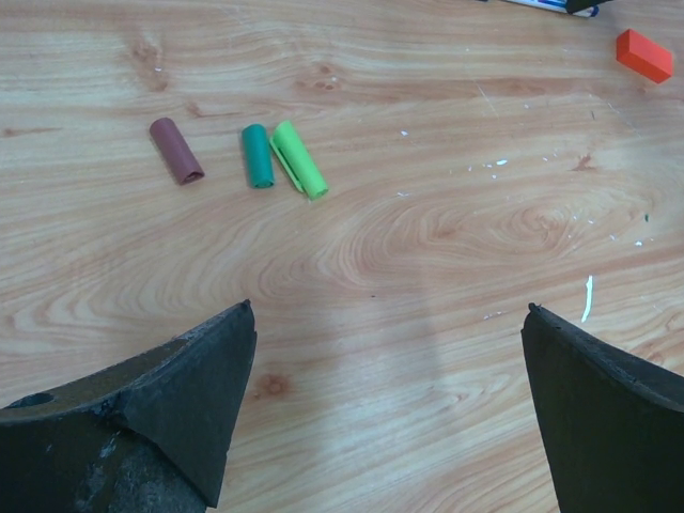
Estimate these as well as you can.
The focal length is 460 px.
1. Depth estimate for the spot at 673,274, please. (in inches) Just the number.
12.6
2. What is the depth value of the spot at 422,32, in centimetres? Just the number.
30.0
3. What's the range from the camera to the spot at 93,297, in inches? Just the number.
8.2
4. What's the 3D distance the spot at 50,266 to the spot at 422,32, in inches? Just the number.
9.8
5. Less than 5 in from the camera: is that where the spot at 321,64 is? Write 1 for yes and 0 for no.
0
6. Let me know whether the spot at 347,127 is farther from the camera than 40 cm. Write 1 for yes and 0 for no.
0
